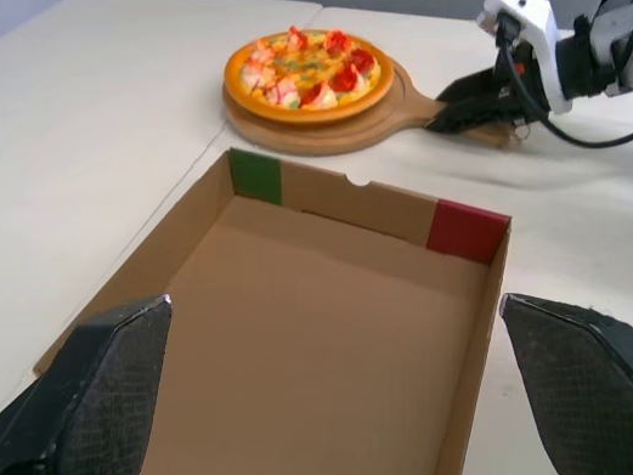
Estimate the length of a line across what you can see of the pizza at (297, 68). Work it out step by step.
Actual span ≈ 13.4 cm
Edges: (242, 64), (381, 75)
Apparent span = √((381 − 242)² + (75 − 64)²) = 139 px
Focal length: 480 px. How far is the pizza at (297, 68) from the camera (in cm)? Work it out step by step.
Distance = focal length × actual span / apparent span = 480 × 13.4 / 139 = 46.3 cm
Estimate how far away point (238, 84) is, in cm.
45.2
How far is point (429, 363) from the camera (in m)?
0.29
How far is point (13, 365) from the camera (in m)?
0.31
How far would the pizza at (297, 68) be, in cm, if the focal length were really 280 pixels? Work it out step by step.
Distance = focal length × actual span / apparent span = 280 × 13.4 / 139 = 27.0 cm
